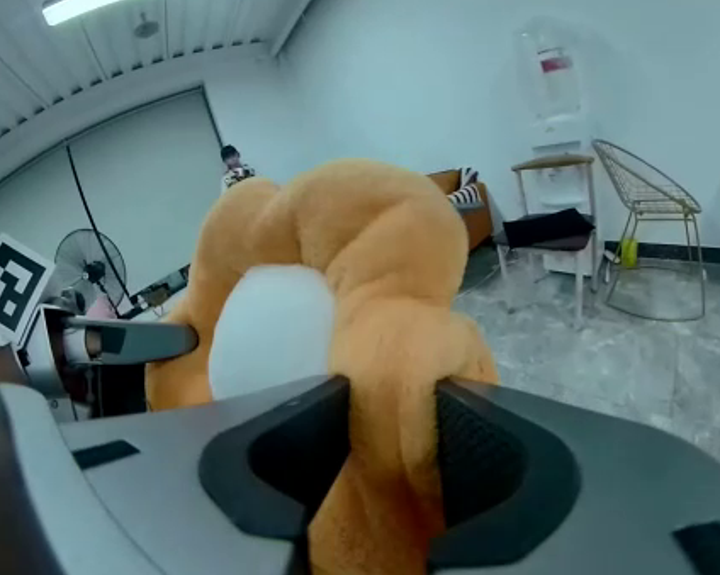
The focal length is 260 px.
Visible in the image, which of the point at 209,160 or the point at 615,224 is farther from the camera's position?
the point at 209,160

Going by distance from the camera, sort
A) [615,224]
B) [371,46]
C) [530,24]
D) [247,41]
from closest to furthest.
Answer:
[530,24]
[615,224]
[371,46]
[247,41]

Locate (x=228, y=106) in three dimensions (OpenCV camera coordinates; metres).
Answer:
(-1.616, -2.046, 2.436)

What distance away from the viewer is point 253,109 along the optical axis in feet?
8.489

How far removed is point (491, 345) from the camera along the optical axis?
1.080 meters

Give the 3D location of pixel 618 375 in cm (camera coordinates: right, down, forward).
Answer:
(89.9, 36.1, 65.1)

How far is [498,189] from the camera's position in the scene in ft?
4.992

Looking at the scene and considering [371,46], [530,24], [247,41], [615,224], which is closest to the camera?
[530,24]

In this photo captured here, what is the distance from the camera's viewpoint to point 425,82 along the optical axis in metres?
1.438

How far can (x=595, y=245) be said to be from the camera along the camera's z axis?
0.896 meters

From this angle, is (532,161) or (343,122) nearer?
(532,161)

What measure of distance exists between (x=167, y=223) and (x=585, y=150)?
370.8 cm

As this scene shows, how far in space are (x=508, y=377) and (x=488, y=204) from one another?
1238 mm

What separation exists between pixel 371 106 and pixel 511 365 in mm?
2261

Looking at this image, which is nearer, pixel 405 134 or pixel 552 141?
pixel 552 141

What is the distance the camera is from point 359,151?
2.409 m

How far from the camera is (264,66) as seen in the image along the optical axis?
8.074 feet

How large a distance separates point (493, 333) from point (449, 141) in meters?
1.367

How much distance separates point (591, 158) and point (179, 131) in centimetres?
374.6

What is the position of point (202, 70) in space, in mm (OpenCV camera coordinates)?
(-1928, -2400, 2146)

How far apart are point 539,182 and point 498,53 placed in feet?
2.690

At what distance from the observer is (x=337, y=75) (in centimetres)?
202.5

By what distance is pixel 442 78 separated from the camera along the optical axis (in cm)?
133.3
